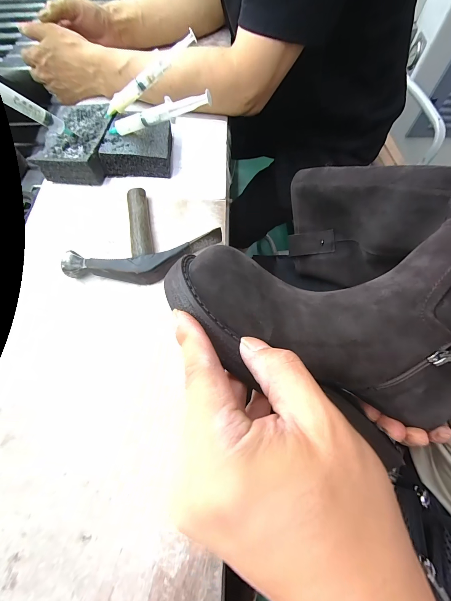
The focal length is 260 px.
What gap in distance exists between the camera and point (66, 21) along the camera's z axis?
1.401 ft

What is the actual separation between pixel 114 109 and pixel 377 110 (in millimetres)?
546

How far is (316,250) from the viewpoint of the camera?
410 mm

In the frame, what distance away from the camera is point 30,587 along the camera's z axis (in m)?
0.182

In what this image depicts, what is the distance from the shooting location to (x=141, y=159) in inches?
13.28

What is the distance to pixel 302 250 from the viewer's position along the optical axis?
41.7cm

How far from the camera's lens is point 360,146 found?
23.79 inches

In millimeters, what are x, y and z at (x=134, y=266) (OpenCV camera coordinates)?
(-94, -35, 269)

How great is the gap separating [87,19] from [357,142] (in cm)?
56.9

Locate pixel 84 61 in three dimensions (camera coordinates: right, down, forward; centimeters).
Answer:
(-21.5, -36.5, 39.9)

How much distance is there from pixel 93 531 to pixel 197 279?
207 millimetres

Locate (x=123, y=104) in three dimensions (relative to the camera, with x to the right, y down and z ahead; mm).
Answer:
(-141, -271, 361)

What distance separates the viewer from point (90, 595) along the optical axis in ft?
0.591

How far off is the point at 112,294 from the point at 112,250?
5.9 centimetres

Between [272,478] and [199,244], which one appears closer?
[272,478]

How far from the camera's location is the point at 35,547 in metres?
0.192

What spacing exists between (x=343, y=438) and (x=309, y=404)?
1.8 cm

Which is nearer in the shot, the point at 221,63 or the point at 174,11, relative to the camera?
the point at 221,63

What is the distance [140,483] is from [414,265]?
0.862 feet

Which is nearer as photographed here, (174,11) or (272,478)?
(272,478)

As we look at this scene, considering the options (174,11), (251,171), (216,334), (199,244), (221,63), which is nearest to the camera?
(216,334)

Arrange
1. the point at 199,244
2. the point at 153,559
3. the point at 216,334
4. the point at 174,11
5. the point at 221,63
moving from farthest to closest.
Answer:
1. the point at 174,11
2. the point at 221,63
3. the point at 199,244
4. the point at 153,559
5. the point at 216,334

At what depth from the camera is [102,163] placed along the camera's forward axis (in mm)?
344
